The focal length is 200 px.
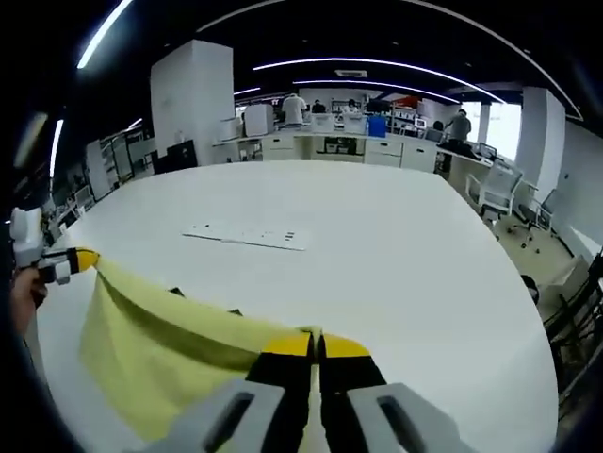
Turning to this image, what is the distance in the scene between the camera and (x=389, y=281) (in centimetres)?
26.1

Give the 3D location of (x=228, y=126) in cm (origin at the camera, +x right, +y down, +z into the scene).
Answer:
(-104.5, -142.6, 199.0)

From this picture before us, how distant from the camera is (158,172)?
2.041 m

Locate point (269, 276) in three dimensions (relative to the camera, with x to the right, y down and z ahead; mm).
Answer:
(-62, 50, 277)

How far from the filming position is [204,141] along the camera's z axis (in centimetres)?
215.3

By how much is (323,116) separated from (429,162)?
49.16 inches

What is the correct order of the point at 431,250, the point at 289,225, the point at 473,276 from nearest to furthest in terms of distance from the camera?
the point at 473,276
the point at 431,250
the point at 289,225

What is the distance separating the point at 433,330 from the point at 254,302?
0.228 meters

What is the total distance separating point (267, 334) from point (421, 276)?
0.796 feet

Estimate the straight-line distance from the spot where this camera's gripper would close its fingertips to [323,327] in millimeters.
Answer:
92

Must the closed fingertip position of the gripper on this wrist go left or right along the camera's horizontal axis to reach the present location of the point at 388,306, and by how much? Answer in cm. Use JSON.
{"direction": "right", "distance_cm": 8.4}

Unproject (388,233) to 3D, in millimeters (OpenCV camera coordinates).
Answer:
(144, -16, 358)

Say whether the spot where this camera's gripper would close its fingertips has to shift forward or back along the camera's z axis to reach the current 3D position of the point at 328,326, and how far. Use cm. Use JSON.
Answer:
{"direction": "forward", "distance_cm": 8.4}

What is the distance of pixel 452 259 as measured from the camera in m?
0.290

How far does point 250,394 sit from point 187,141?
280.5 centimetres

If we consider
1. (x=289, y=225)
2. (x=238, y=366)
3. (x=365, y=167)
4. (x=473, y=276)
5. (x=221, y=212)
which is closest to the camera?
(x=238, y=366)

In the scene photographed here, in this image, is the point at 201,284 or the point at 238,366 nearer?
the point at 238,366

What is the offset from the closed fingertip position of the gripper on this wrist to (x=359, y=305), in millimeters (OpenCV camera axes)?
(46, 23, 105)

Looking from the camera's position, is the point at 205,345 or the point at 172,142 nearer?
the point at 205,345

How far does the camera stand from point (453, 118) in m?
2.647

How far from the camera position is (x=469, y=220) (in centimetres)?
40.0

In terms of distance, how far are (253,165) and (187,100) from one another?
223.5cm

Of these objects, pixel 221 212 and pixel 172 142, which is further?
pixel 172 142

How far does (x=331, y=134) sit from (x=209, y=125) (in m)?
1.742

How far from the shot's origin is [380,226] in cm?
38.0

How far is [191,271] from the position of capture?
28.5 cm

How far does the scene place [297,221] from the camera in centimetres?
40.1
